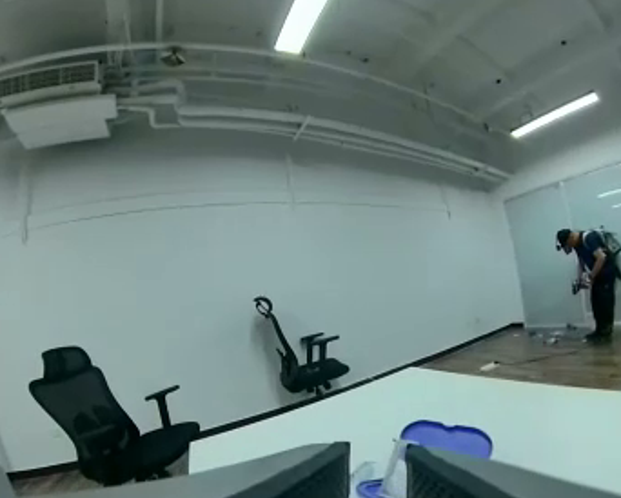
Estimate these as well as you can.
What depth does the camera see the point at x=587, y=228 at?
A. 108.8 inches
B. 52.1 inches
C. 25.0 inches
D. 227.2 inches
A. 108.8 inches
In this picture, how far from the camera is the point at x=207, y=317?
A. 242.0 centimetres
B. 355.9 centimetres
A. 242.0 centimetres
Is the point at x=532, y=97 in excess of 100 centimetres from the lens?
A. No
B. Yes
B. Yes
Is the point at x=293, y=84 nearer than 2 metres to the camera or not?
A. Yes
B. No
B. No
